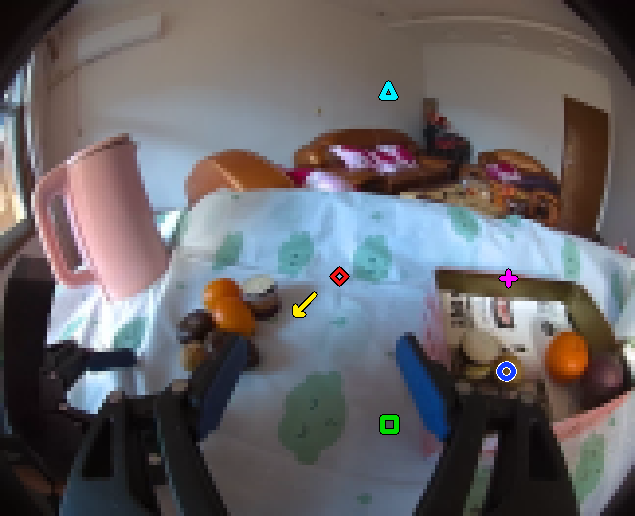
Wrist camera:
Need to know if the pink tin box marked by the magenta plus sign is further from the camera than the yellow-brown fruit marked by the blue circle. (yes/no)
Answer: Yes
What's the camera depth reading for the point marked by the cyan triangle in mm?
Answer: 2793
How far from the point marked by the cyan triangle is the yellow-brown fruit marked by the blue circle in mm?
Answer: 3980
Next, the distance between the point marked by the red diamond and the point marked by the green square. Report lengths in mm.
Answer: 165
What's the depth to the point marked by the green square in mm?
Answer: 132
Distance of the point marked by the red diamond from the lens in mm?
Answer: 266
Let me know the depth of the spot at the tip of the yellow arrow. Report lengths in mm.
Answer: 228
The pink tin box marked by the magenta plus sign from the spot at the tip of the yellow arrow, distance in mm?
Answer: 209
